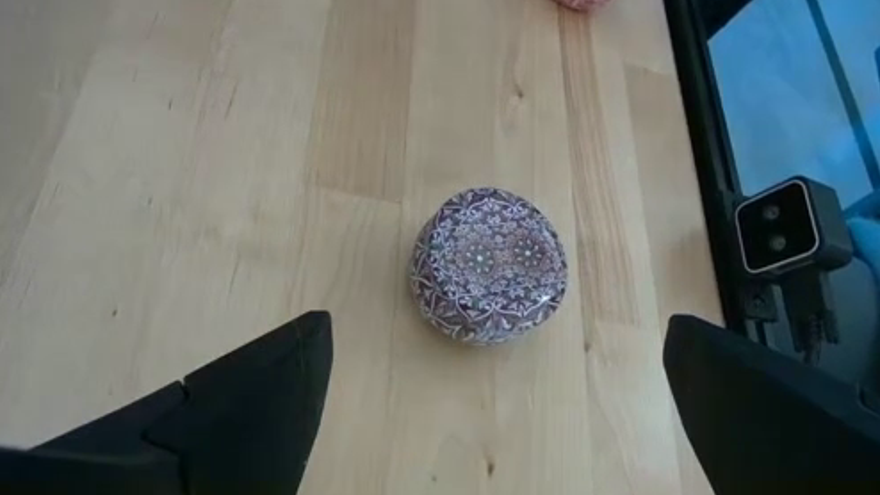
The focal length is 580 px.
Does the pink-purple patterned puck at 487,264 measure less than 15 cm from side to side? Reply YES or NO.
YES

